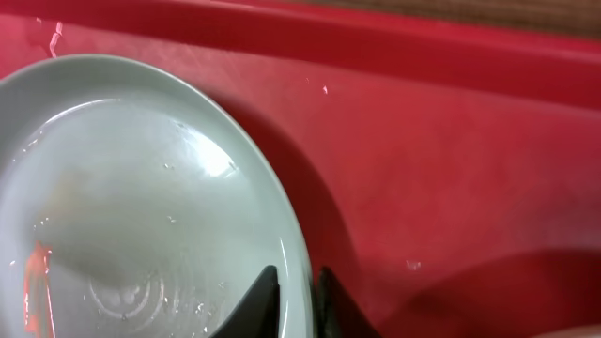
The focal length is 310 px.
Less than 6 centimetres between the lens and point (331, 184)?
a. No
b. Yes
a
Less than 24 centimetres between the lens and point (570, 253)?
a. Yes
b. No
a
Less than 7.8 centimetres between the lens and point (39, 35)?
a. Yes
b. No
b
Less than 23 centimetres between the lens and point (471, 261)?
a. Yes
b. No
a
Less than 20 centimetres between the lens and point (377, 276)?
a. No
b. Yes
b
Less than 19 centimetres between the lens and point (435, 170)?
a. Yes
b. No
a
